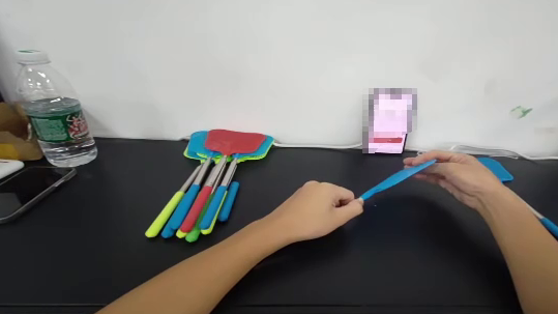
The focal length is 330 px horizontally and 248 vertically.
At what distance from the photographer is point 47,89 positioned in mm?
502

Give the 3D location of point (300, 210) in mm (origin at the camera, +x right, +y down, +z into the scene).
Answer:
(25, 76, 371)

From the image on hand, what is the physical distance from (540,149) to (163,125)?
0.775m

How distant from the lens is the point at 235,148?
597mm

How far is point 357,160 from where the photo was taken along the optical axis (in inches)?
26.02

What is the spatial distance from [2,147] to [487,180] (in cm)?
70.2

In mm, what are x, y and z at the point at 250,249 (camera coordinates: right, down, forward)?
(-24, 117, 344)

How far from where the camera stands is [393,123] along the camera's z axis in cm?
58.2

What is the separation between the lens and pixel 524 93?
0.553 m

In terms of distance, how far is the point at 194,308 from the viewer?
0.999 ft

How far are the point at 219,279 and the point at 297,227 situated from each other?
0.302 feet

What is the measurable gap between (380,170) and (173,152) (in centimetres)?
38.9

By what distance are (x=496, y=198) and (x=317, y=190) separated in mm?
208

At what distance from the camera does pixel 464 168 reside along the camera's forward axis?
389 millimetres

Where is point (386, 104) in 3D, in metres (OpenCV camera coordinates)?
(0.195, -0.125, 0.566)

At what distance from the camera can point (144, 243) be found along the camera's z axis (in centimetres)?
42.4

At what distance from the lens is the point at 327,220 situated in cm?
37.5
